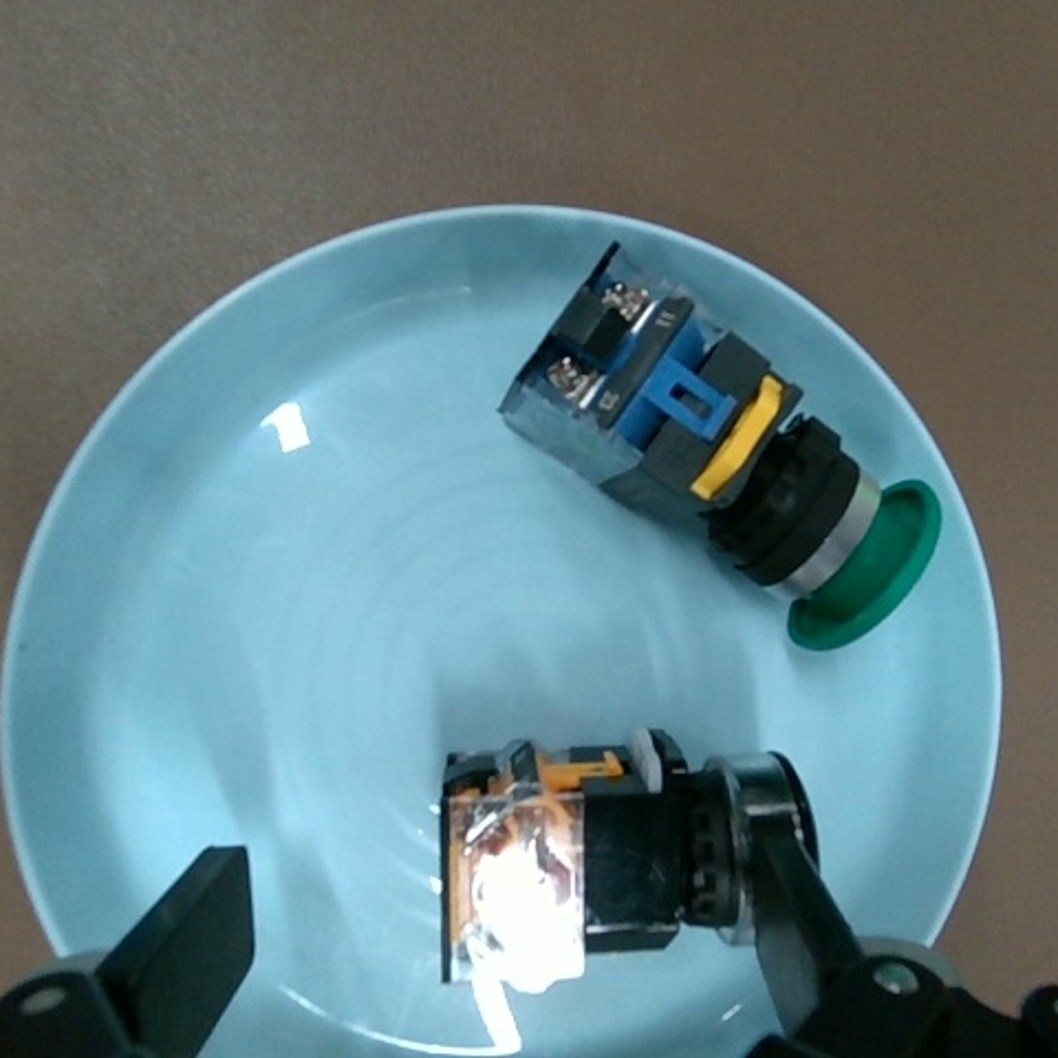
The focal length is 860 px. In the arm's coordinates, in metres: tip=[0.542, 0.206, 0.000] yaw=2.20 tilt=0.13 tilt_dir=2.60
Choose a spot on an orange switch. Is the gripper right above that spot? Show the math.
Orange switch: pixel (589, 867)
Going straight down, the gripper lands at: (508, 861)
Offset right in the picture ≈ 0.013 m
Offset up in the picture ≈ 0.006 m
Picture right, in the arm's axes = (cos(yaw), sin(yaw)) = (cos(2.20), sin(2.20)) = (-0.589, 0.808)
Picture up, in the arm's axes = (-sin(yaw), cos(yaw)) = (-0.808, -0.589)
Move = offset right * picture right + offset up * picture up = 0.013 * (-0.589, 0.808) + 0.006 * (-0.808, -0.589) = (-0.013, 0.007) m
Goal = tip + move = (0.542, 0.206) + (-0.013, 0.007) = (0.529, 0.213) m
Length of the move = sqrt((-0.013)^2 + 0.007^2) = 0.015 m
Lined up (within 0.02 m)? 0.015 < 0.02, so yes
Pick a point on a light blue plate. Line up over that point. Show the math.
Light blue plate: pixel (184, 574)
Going straight down, the gripper lands at: (508, 861)
Offset right in the picture ≈ -0.060 m
Offset up in the picture ≈ 0.056 m
Picture right, in the arm's axes = (cos(yaw), sin(yaw)) = (cos(2.20), sin(2.20)) = (-0.589, 0.808)
Picture up, in the arm's axes = (-sin(yaw), cos(yaw)) = (-0.808, -0.589)
Move = offset right * picture right + offset up * picture up = -0.060 * (-0.589, 0.808) + 0.056 * (-0.808, -0.589) = (-0.010, -0.081) m
Goal = tip + move = (0.542, 0.206) + (-0.010, -0.081) = (0.532, 0.125) m
Length of the move = sqrt((-0.010)^2 + (-0.081)^2) = 0.082 m
Lined up before the move (within 0.02 m)? 0.082 >= 0.02, so no
